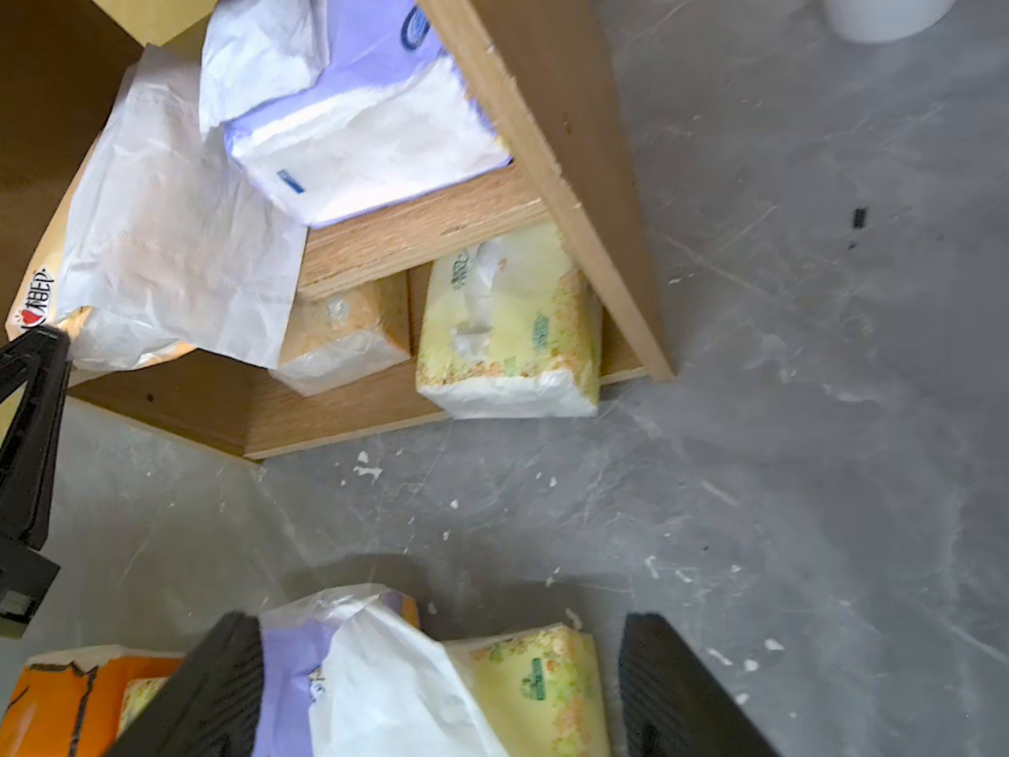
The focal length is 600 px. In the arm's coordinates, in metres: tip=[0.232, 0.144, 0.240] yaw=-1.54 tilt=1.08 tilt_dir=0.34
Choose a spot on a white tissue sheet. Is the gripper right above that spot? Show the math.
White tissue sheet: at (184, 253)
Spot straight below the gripper: (690, 674)
Error right in the image ≈ -0.130 m
Error up in the image ≈ 0.130 m
Image right, in the arm's axes = (cos(yaw), sin(yaw)) = (cos(-1.54), sin(-1.54)) = (0.031, -1.000)
Image up, in the arm's axes = (-sin(yaw), cos(yaw)) = (1.000, 0.031)
Move = error right × image right + error up × image up = -0.130 × (0.031, -1.000) + 0.130 × (1.000, 0.031) = (0.126, 0.134) m
Target = tip + move = (0.232, 0.144) + (0.126, 0.134) = (0.358, 0.278) m
Distance to move = √(0.126² + 0.134²) = 0.184 m
Lined up (within 0.02 m)? 0.184 ≥ 0.02, so no
